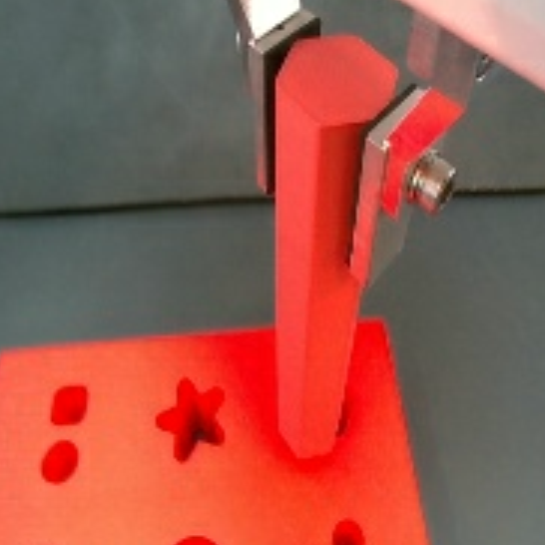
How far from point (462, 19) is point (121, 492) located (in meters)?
0.222

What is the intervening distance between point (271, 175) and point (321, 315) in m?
0.039

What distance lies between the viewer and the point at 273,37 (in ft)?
0.419

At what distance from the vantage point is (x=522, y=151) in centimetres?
39.5

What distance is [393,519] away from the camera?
0.222m

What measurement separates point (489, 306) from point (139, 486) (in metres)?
0.264

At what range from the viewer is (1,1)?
15.09 inches

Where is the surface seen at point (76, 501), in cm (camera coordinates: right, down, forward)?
(-9.7, 8.5, 23.2)

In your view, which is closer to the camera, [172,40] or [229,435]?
[229,435]

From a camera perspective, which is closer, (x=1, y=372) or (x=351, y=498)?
(x=351, y=498)

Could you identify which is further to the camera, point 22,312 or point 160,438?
point 22,312

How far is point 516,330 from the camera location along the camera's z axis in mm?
334

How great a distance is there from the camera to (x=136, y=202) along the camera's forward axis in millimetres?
401

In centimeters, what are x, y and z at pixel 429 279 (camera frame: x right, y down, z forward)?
(12.3, 0.4, 36.1)

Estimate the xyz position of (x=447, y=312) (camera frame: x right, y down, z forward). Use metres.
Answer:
(0.132, 0.023, 0.344)

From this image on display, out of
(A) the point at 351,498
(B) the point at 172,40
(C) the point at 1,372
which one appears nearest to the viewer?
(A) the point at 351,498

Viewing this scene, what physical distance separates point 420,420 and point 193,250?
7.88 inches

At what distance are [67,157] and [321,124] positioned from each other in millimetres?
337

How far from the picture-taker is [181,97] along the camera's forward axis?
391 mm

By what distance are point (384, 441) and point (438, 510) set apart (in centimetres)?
6.4

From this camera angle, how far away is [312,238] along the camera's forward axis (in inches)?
5.28

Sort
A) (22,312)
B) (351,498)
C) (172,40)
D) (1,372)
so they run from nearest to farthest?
(351,498), (1,372), (22,312), (172,40)

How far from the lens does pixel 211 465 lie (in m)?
0.239
